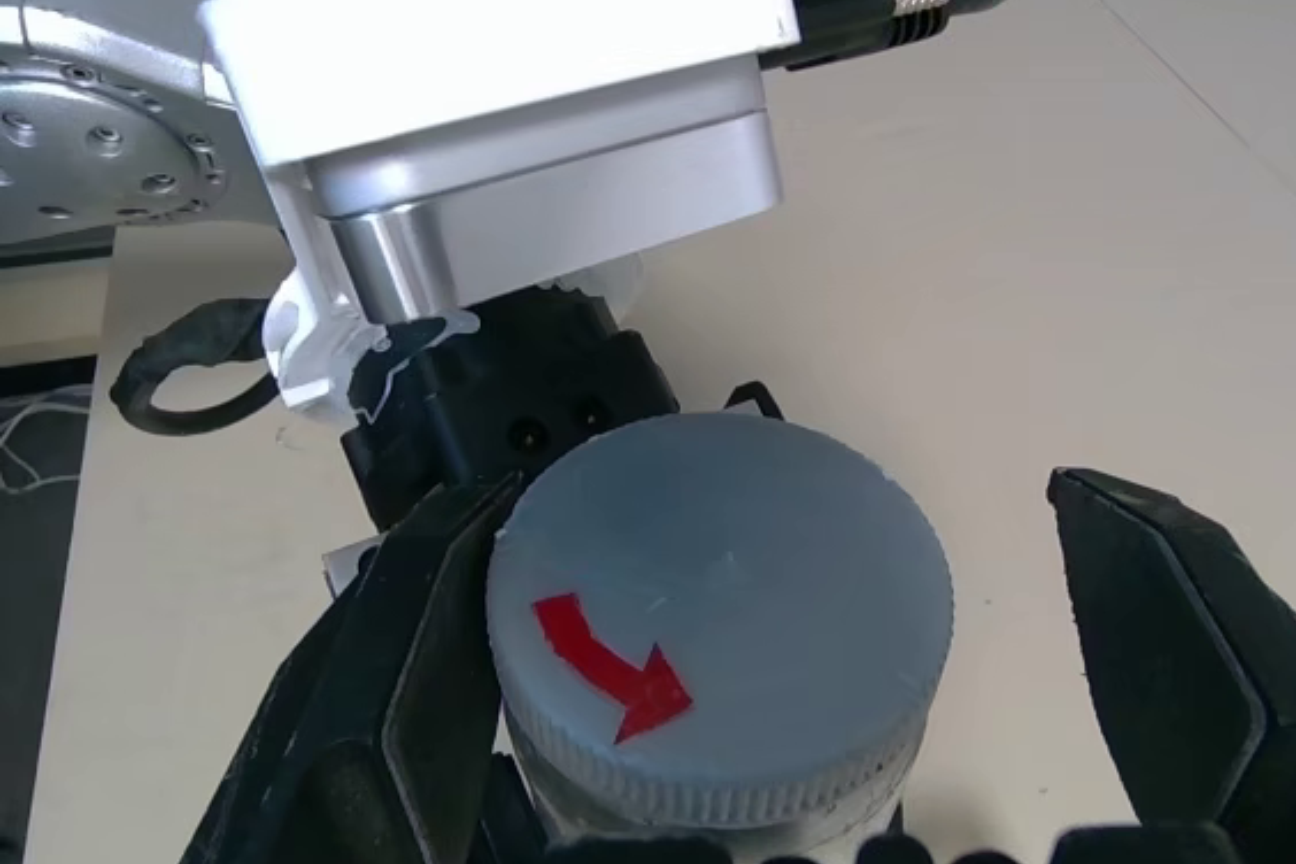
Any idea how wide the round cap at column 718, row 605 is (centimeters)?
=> 5.0 centimeters
